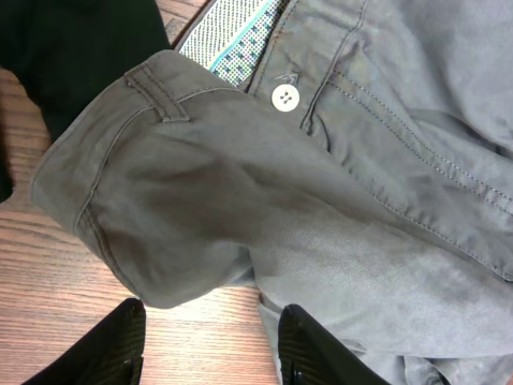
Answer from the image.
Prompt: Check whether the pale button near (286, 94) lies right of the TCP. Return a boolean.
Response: true

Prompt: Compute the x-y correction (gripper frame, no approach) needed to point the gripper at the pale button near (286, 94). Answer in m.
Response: right by 0.041 m / up by 0.035 m

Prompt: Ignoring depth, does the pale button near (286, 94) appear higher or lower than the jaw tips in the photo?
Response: higher

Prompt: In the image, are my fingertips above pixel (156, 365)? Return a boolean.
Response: true

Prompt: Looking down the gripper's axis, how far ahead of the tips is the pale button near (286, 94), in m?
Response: around 0.136 m

